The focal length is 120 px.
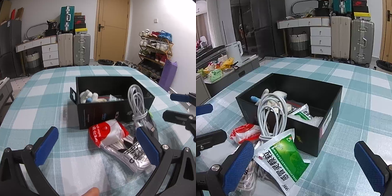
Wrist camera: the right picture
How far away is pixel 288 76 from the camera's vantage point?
27.4 centimetres

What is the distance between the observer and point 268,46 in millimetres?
2263

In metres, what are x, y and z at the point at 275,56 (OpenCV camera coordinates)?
(-0.381, -0.830, 2.319)

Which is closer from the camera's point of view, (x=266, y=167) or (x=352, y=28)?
(x=266, y=167)

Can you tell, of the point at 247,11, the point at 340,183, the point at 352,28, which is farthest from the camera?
the point at 247,11

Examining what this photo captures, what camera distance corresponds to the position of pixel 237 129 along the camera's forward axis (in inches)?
7.94

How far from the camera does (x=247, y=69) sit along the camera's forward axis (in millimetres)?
1068

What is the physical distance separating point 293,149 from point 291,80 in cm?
16.6

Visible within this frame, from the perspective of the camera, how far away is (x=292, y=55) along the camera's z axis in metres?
2.17

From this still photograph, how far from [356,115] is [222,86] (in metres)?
0.95

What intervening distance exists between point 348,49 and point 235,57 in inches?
60.06

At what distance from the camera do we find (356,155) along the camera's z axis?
9.1cm

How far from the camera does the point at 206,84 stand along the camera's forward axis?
32.07 inches

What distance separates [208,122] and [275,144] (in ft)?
0.87

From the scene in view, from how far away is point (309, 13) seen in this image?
1606mm

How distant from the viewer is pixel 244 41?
262.2 cm

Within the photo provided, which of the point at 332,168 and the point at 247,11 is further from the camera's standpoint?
the point at 247,11

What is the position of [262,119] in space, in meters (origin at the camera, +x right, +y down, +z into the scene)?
(-0.042, 0.029, 0.161)

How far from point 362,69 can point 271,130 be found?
1.486 feet

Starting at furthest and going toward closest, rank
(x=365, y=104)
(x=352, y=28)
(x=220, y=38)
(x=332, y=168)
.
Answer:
(x=220, y=38) → (x=352, y=28) → (x=365, y=104) → (x=332, y=168)

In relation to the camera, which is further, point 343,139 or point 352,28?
point 352,28

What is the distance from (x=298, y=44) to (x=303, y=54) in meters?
0.19

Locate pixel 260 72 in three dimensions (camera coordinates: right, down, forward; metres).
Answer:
(-0.150, -0.115, 0.520)
